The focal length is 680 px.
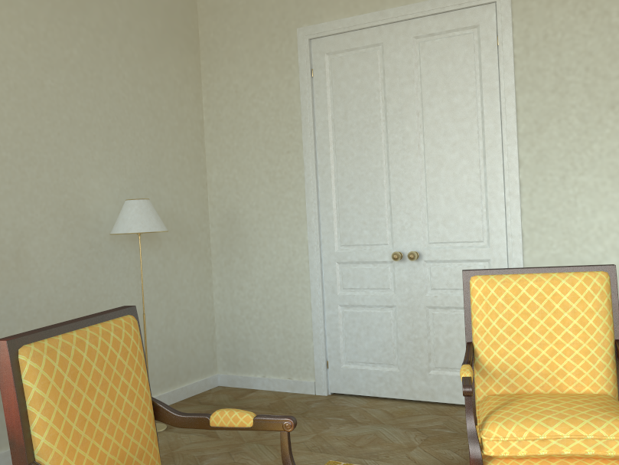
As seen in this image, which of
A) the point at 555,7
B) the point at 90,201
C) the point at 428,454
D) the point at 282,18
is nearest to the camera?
the point at 428,454

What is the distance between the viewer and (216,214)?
5.68m

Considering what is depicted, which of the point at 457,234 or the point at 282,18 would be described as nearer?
the point at 457,234

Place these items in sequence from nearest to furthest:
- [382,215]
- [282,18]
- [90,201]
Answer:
[90,201]
[382,215]
[282,18]

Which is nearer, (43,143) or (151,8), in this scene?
(43,143)

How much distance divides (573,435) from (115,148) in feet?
11.8

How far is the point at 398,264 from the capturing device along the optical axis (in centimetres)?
489

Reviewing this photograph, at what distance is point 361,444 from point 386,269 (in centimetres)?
136

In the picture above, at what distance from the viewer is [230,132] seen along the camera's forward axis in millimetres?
5571

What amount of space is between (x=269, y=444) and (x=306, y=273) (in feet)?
4.92

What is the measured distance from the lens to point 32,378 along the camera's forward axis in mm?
1797

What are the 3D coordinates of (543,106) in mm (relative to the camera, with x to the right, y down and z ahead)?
(1503, -810, 4323)

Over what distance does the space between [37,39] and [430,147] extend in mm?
2667

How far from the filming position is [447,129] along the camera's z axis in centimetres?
466

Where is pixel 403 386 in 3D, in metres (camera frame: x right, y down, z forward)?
(0.68, 1.11, 4.91)

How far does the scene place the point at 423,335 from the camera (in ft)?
15.8

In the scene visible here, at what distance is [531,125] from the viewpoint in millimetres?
4365

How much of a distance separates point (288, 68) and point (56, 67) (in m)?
1.71

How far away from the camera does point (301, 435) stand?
428 centimetres

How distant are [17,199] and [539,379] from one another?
10.3 feet

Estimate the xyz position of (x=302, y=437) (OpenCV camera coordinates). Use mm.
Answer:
(-42, 1279, 4237)

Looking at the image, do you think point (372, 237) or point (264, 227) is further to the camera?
point (264, 227)

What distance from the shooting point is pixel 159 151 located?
17.2 ft
